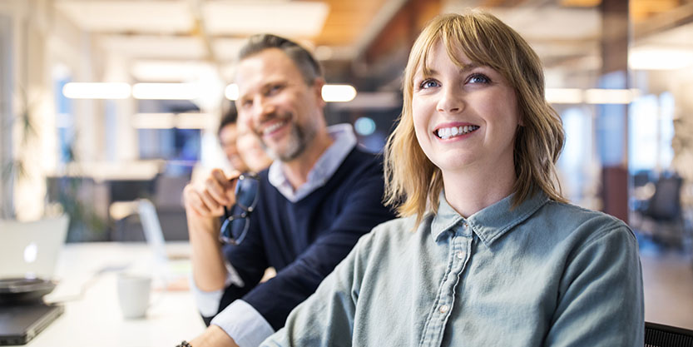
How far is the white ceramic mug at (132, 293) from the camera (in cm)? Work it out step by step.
Endpoints: (133, 274), (133, 319)
Actual size ≈ 13.1 cm
Size in pixels = 319 - 274 = 45 px
Focal length ≈ 590 px
Distance = focal length * actual size / size in pixels = 590 * 13.1 / 45 = 171.8 cm
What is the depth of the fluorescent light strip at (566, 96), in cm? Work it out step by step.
Endpoints: (545, 96), (582, 96)
Actual size ≈ 34.7 cm
Size in pixels = 582 - 545 = 37 px
Distance = focal length * actual size / size in pixels = 590 * 34.7 / 37 = 553.3 cm
